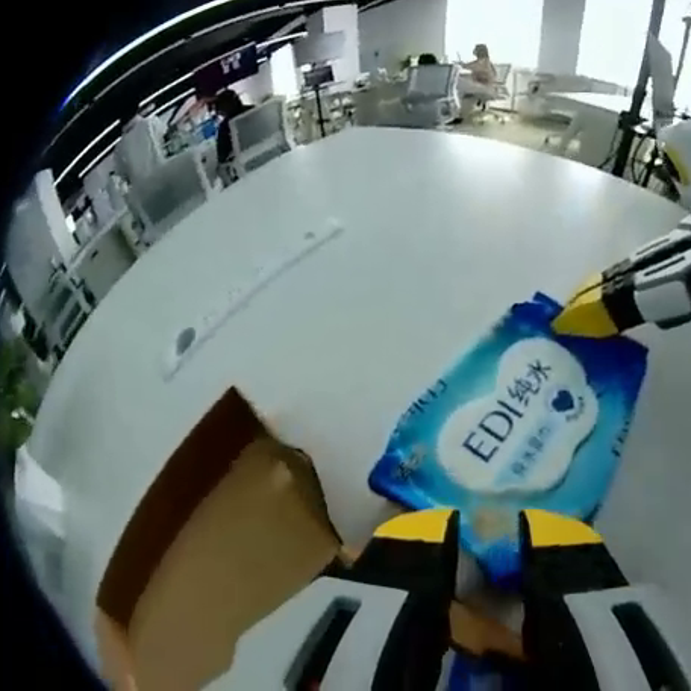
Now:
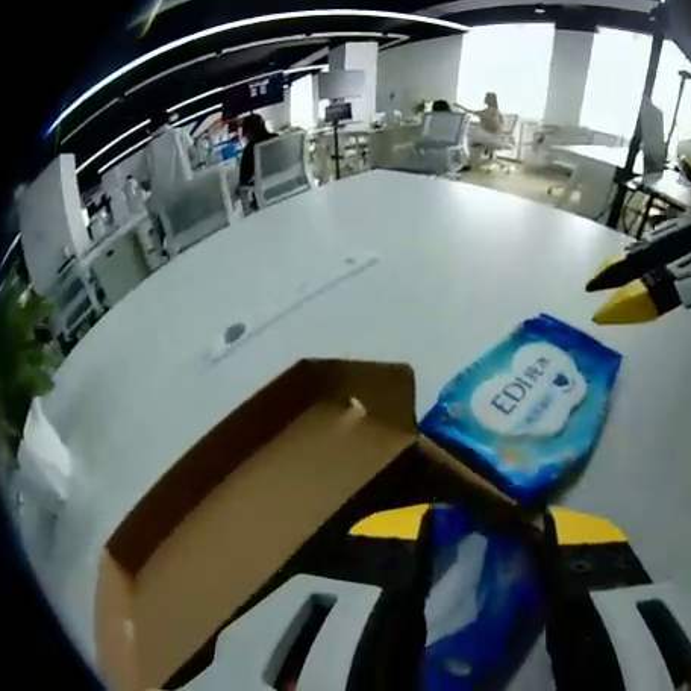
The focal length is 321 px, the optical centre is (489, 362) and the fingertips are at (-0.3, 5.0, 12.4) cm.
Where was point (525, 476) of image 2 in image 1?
[508, 554]
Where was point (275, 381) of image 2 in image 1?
[209, 413]
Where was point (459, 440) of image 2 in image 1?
[420, 503]
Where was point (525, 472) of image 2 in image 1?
[509, 547]
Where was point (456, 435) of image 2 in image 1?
[416, 496]
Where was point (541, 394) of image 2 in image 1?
[535, 426]
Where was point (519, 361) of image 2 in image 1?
[505, 371]
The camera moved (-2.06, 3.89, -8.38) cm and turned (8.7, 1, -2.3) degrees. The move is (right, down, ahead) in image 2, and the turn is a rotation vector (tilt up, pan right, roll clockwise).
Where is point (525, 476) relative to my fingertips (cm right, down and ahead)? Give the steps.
Match in image 1: (508, 554)
Lens distortion: too large to triangulate
Depth ≈ 20.8 cm
Right of the camera ≈ 2.4 cm
Down from the camera ≈ 7.8 cm
From the fingertips = (right, down, depth) - fingertips = (2.4, 7.8, 20.8) - (-0.3, 5.0, 12.4) = (2.7, 2.8, 8.4) cm
Would closing now pinch that exact spot? no
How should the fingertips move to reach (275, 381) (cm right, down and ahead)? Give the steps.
Match in image 1: (209, 413)
Lens distortion: too large to triangulate
Depth ≈ 22.9 cm
Right of the camera ≈ -18.3 cm
Down from the camera ≈ 1.6 cm
From the fingertips = (right, down, depth) - fingertips = (-18.3, 1.6, 22.9) - (-0.3, 5.0, 12.4) = (-18.0, -3.4, 10.5) cm
Would closing now pinch that exact spot? no
